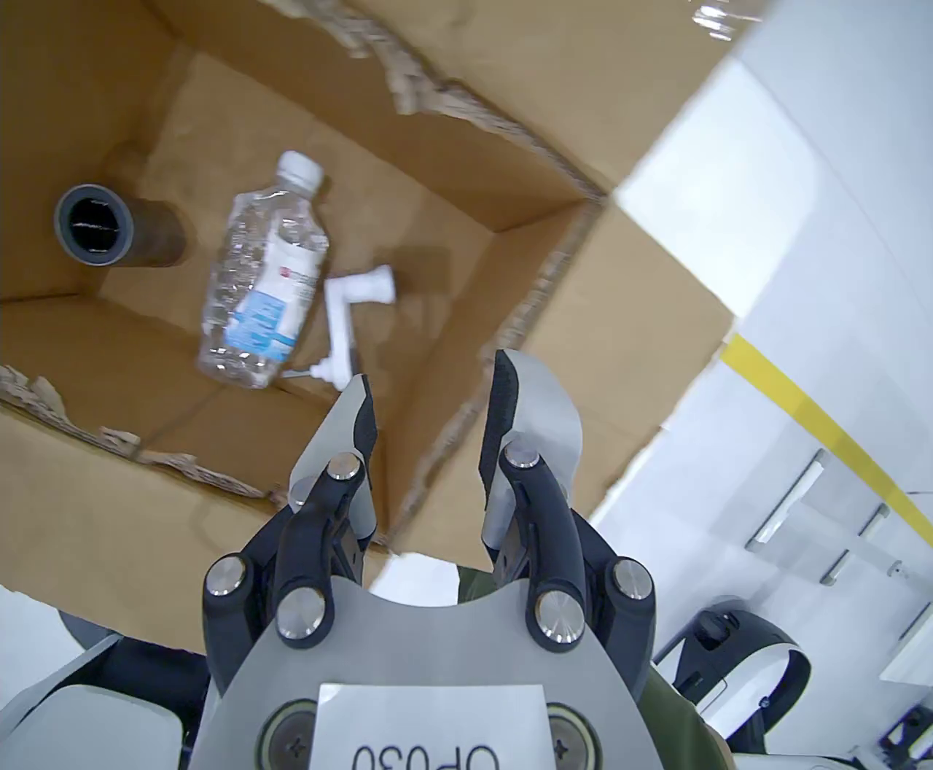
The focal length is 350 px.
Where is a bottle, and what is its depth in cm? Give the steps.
Location: (264, 276)
Endpoints: (230, 381), (304, 155)
Span in pixels = sqrt((304 - 230)**2 + (381 - 155)**2) = 238 px
Real span ~ 18.0 cm
Depth = focal length * real span / span in pixels = 350 * 18.0 / 238 = 26.5 cm
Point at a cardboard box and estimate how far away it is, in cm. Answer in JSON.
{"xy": [179, 103], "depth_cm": 25.0}
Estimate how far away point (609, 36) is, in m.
0.13
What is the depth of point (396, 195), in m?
0.29
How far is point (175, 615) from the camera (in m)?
0.20
